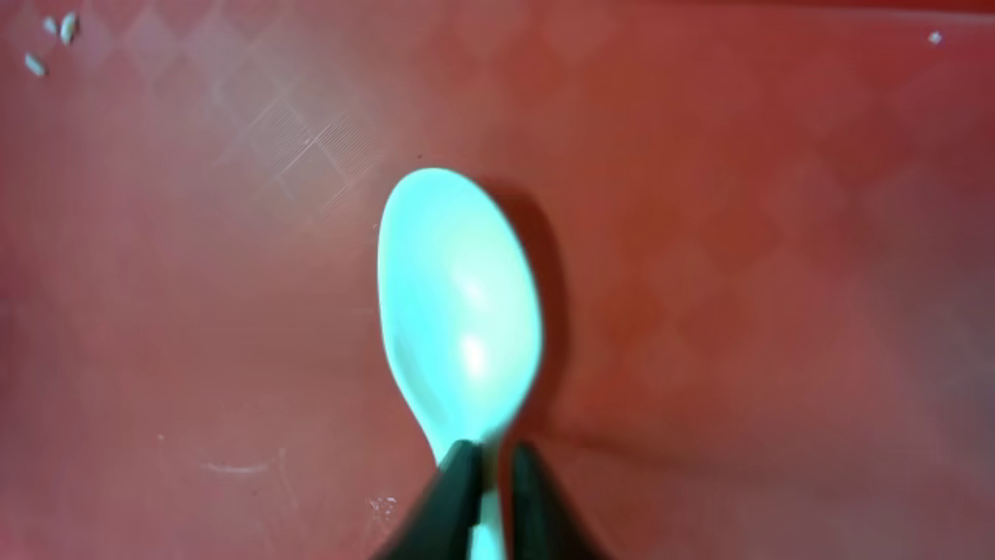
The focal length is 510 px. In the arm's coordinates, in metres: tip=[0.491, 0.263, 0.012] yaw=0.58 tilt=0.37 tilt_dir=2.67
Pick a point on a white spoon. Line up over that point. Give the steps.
White spoon: at (460, 319)
Spot straight below the gripper: (491, 463)
Error right in the image: about -0.006 m
Error up in the image: about 0.027 m
Image right, in the arm's axes = (cos(yaw), sin(yaw)) = (cos(0.58), sin(0.58)) = (0.836, 0.548)
Image up, in the arm's axes = (-sin(yaw), cos(yaw)) = (-0.548, 0.836)
Move = error right * image right + error up * image up = -0.006 * (0.836, 0.548) + 0.027 * (-0.548, 0.836) = (-0.020, 0.019) m
New position = tip + move = (0.491, 0.263) + (-0.020, 0.019) = (0.471, 0.282) m
Distance to move = sqrt((-0.020)^2 + 0.019^2) = 0.028 m
Lined up to begin with (within 0.02 m)? 0.028 >= 0.02, so no
